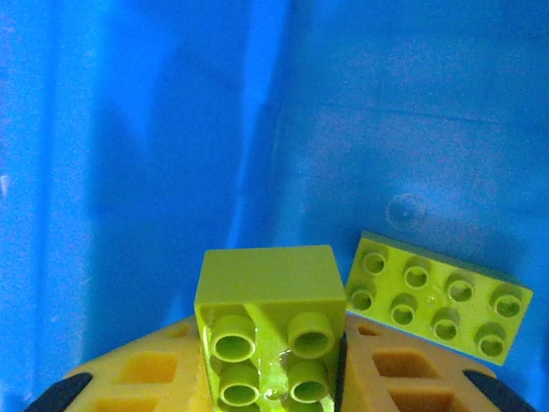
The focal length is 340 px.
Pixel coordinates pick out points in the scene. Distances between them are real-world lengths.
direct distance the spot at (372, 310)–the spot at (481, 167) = 0.074m
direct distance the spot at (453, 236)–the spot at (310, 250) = 0.091m
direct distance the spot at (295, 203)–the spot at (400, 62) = 0.075m
